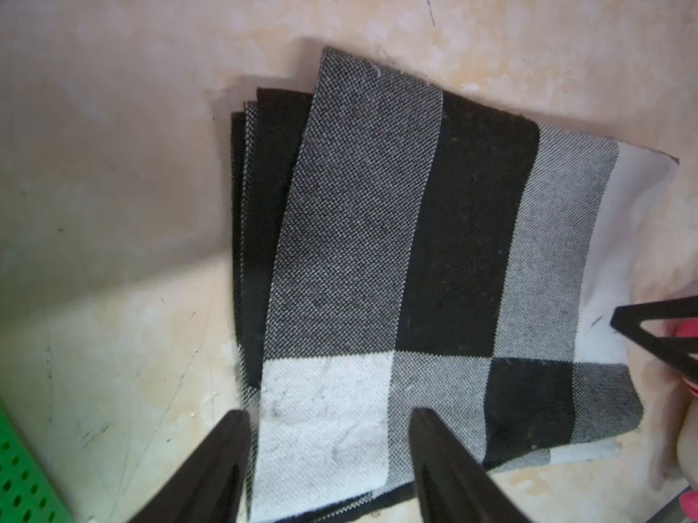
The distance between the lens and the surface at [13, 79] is 12.0 centimeters.
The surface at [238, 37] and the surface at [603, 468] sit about 44.5 centimeters from each other.
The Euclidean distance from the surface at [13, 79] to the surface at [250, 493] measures 21.9 centimeters.
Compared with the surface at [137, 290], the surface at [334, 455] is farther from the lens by 2.4 centimeters.
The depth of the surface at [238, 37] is 15.4 centimeters.
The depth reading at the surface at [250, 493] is 15.1 centimeters.
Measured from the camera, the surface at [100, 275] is 13.7 centimeters away.
